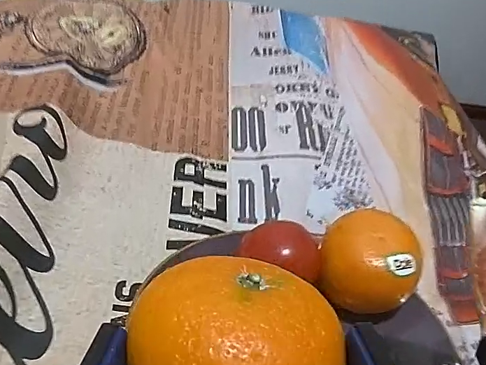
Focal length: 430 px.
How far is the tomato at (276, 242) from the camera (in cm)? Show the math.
Physical span ~ 4.5 cm
Endpoints: (248, 232), (320, 259)
Apparent span = sqrt((320 - 248)**2 + (259 - 232)**2) = 77 px
Depth = focal length * physical span / apparent span = 430 * 4.5 / 77 = 25.1 cm
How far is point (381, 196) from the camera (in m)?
0.341
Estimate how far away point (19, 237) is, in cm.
23.4
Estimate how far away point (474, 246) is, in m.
0.142
